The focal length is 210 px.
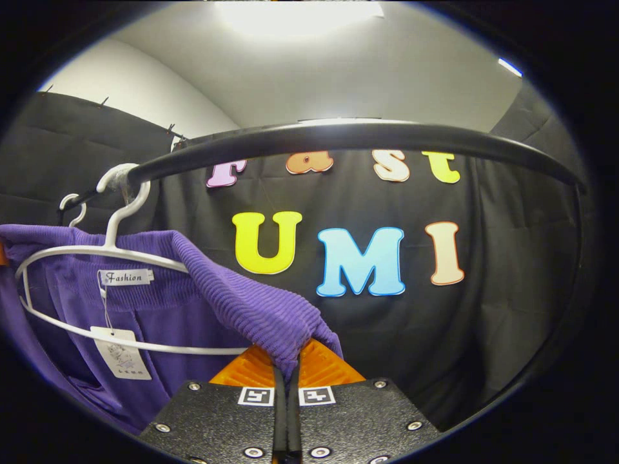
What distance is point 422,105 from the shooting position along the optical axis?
2.021m

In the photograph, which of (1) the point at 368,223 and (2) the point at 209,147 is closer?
(2) the point at 209,147

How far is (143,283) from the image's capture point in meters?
0.129

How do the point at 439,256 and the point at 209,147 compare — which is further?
the point at 439,256

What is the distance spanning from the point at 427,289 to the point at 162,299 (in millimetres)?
884

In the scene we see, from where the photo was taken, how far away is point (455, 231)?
76.3 centimetres

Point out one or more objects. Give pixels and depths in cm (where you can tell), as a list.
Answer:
- black rail [355, 136]: 9.1 cm
- paper tag [120, 352]
- white hanger [72, 250]

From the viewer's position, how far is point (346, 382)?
69 millimetres

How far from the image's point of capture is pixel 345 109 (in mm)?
2380

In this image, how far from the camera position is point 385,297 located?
0.752 m

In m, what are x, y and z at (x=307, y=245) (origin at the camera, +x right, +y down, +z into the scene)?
(-0.008, 0.061, 0.834)

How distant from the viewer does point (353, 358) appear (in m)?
0.710

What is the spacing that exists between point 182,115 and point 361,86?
2051mm

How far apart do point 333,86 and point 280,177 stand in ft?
6.683

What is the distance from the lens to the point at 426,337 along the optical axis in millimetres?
686

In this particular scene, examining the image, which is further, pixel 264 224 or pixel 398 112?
pixel 398 112

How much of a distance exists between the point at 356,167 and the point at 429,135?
86.8cm

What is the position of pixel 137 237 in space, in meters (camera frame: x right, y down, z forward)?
(-0.149, 0.004, 0.135)
